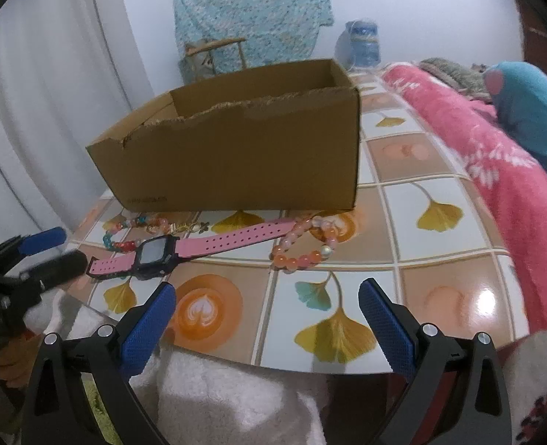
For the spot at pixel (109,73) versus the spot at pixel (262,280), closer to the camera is the spot at pixel (262,280).
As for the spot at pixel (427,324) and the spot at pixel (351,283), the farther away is the spot at pixel (351,283).
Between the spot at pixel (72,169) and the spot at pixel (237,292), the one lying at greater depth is the spot at pixel (72,169).
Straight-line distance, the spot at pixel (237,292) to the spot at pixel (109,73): 179.0cm.
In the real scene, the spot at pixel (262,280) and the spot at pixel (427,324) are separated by 12.0cm, point to point.
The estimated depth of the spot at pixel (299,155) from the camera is 16.5cm.
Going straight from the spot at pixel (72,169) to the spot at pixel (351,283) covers 142.6cm.
